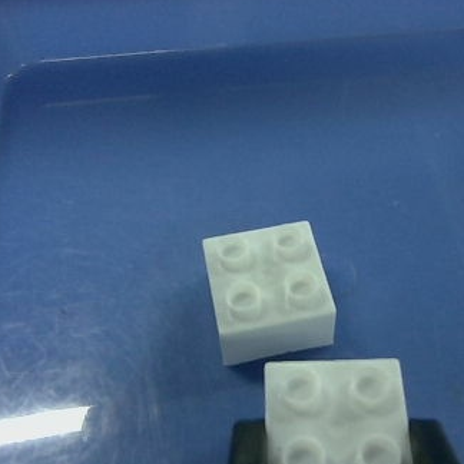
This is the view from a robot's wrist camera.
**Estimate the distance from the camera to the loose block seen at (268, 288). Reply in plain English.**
Looking through the camera, the loose block seen at (268, 288) is about 182 millimeters away.

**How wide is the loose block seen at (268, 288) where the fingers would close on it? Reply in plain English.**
The real width of the loose block seen at (268, 288) is roughly 32 millimeters.

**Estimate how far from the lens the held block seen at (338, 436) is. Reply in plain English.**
Relative to the camera, the held block seen at (338, 436) sits at a depth of 145 millimeters.

